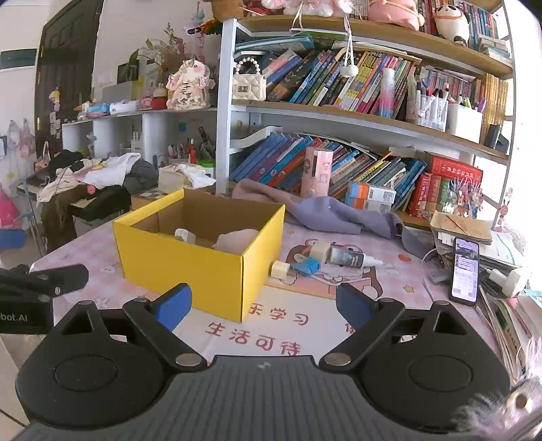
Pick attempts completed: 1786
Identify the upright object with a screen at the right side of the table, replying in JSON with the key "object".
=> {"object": "smartphone"}
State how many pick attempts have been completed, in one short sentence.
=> 1786 pick attempts have been completed.
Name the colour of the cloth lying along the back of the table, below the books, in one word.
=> Purple
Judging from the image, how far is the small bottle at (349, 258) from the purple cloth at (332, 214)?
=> About 0.186 m
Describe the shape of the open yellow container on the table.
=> A rectangular box
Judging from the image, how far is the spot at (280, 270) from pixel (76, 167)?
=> About 0.979 m
